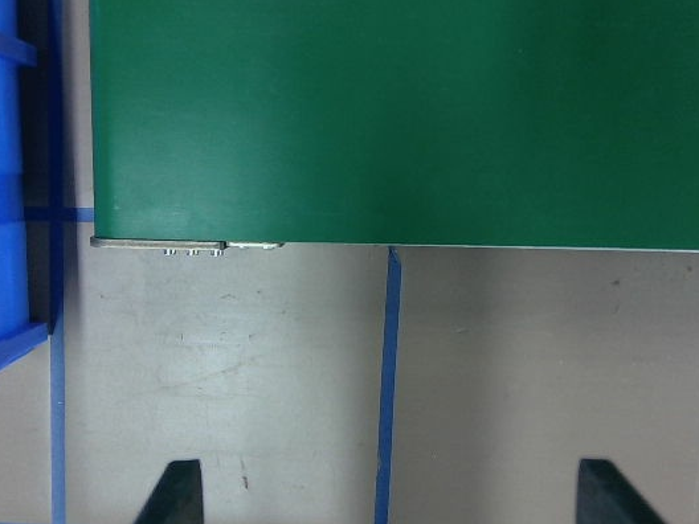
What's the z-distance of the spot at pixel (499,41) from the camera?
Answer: 13.8 in
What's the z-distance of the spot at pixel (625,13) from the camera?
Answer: 13.8 in
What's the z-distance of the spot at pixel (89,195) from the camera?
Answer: 16.8 in
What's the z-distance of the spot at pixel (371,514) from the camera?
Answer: 18.3 in
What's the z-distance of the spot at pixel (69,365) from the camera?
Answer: 17.5 in
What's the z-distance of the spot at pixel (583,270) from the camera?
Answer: 17.4 in
